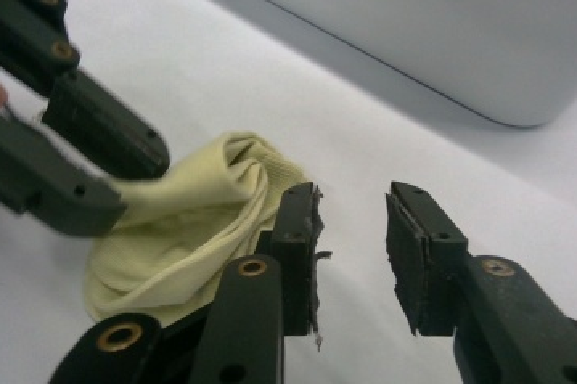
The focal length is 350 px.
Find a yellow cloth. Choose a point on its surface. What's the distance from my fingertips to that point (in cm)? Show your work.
Where the fingertips would meet: pixel (350, 211), depth ≈ 11.2 cm
Yellow cloth: pixel (222, 183), depth ≈ 10.9 cm
Ahead = object depth - fingertip depth = 10.9 - 11.2 = -0.3 cm
Right of the fingertips ≈ -4.0 cm
Down from the fingertips ≈ -0.9 cm
Straight-line distance = √(ahead² + right² + down²) = √((-0.3)² + (-4.0)² + (-0.9)²) = 4.1 cm
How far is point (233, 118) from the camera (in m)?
0.194
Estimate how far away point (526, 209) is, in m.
0.159
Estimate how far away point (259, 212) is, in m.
0.130
